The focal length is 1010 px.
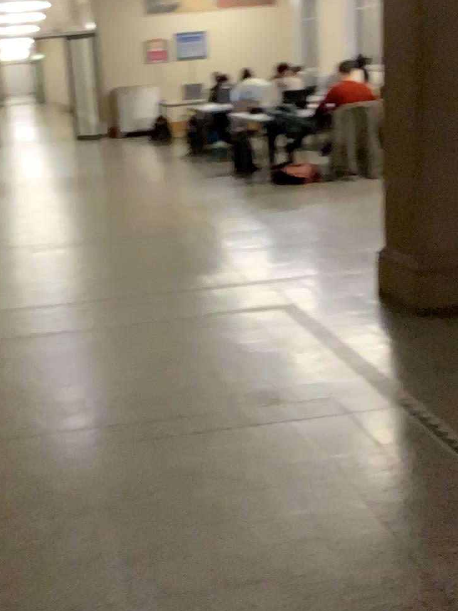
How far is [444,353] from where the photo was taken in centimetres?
473

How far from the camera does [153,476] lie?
11.6 ft

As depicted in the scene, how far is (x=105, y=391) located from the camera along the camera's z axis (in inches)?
175

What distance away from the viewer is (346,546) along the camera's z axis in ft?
9.69

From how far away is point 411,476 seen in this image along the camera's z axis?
343 centimetres

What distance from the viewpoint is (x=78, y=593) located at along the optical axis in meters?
2.75

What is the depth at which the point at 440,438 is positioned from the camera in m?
3.73

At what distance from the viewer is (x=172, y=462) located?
3.65 metres
